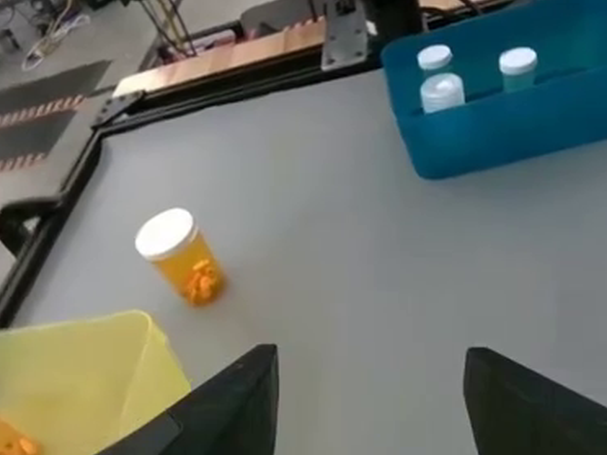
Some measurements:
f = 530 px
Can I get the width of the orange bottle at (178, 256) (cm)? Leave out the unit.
4.2
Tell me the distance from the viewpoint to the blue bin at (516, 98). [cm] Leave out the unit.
38.1
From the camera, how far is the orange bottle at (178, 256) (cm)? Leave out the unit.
39.1
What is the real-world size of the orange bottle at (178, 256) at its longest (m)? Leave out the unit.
0.078
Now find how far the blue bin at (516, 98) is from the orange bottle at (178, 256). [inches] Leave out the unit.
10.7
